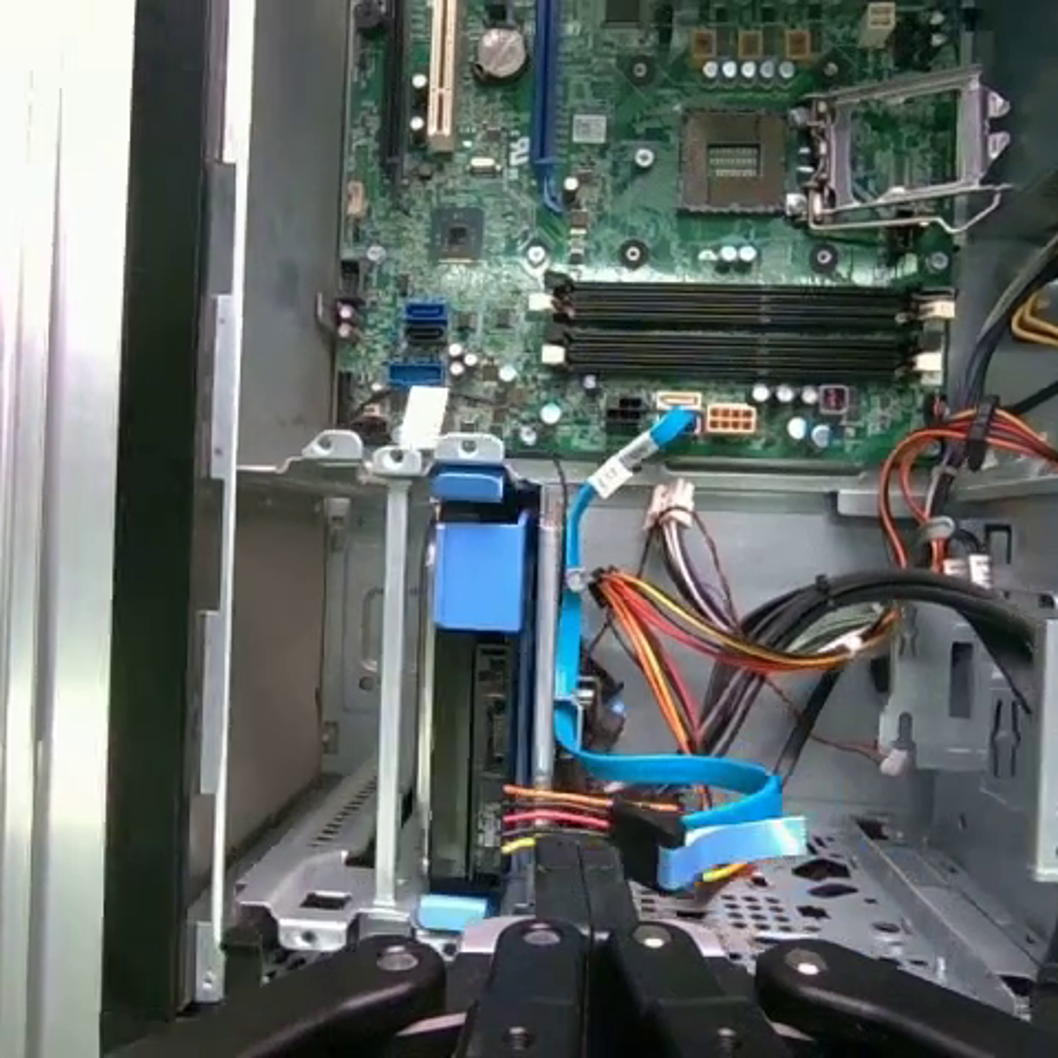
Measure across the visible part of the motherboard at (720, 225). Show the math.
True size: about 24.3 cm
Edges: (341, 206), (953, 238)
Size in pixels = sqrt((953 - 341)^2 + (238 - 206)^2) = 613 px
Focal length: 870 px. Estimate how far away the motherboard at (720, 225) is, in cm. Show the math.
Distance = focal length * true size / size in pixels = 870 * 24.3 / 613 = 34.5 cm
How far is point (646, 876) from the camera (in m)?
0.165
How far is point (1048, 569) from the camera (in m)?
0.261
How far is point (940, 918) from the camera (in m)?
0.256
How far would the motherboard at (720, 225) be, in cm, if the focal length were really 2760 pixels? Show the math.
Distance = focal length * true size / size in pixels = 2760 * 24.3 / 613 = 109.4 cm
